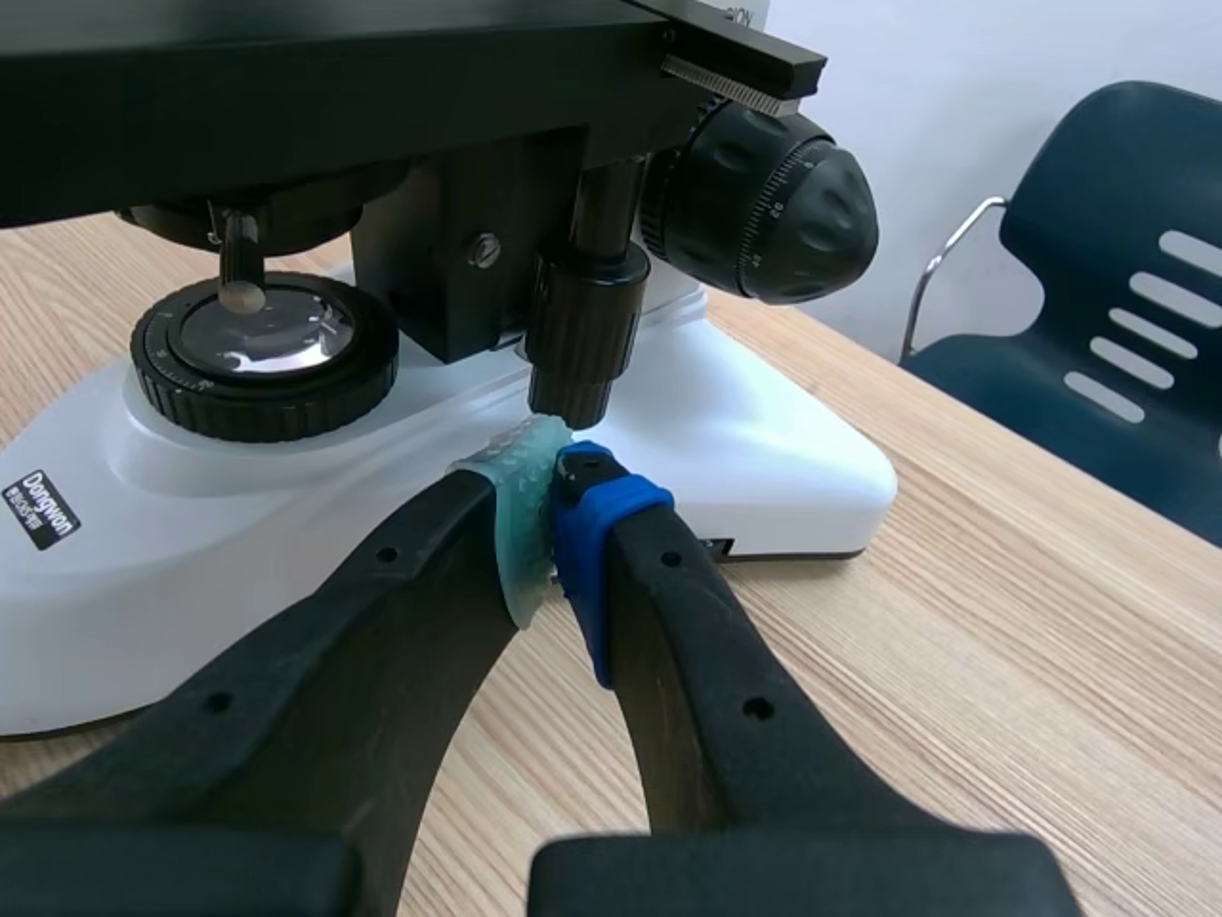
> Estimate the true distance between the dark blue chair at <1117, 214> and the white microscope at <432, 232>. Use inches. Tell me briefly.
Best guess: 38.5in.
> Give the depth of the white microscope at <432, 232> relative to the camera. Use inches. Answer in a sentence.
I'd estimate 7.5in.
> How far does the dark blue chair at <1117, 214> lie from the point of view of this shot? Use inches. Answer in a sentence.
The camera is 34.9in from the dark blue chair at <1117, 214>.
